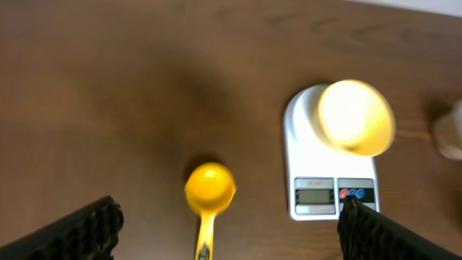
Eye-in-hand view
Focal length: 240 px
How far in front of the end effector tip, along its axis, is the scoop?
186 mm.
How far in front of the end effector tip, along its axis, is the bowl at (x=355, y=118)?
285 mm.
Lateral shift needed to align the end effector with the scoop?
31 mm to the left.
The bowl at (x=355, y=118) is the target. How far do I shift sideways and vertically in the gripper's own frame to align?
203 mm to the right / 81 mm down.
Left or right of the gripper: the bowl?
Right.
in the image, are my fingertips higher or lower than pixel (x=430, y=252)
Higher.
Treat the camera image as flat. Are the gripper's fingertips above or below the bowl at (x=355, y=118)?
Below.
